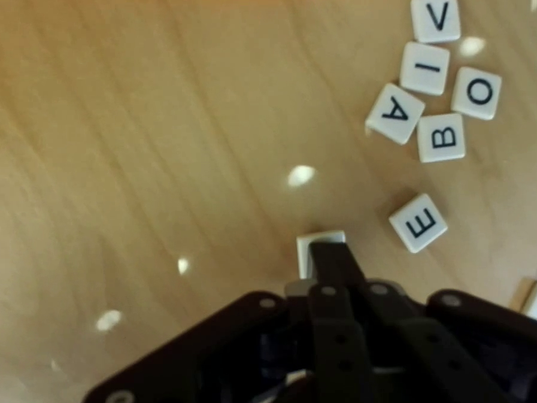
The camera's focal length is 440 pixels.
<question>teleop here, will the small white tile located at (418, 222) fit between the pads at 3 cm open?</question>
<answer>Yes.</answer>
